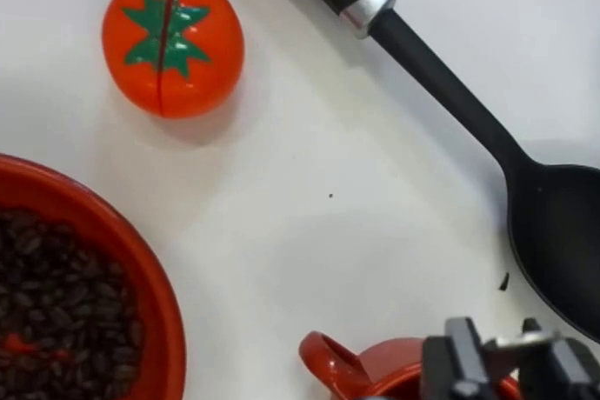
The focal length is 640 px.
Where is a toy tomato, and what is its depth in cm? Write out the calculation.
Position in the image: (174, 44)
Edges: (103, 48), (243, 48)
Size in pixels = 243 − 103 = 140 px
Physical size ≈ 5.6 cm
Distance from the camera = focal length × physical size ÷ size in pixels = 640 × 5.6 ÷ 140 = 25.6 cm
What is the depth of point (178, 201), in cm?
30.3
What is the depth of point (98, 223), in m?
0.256
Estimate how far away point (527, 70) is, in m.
0.317
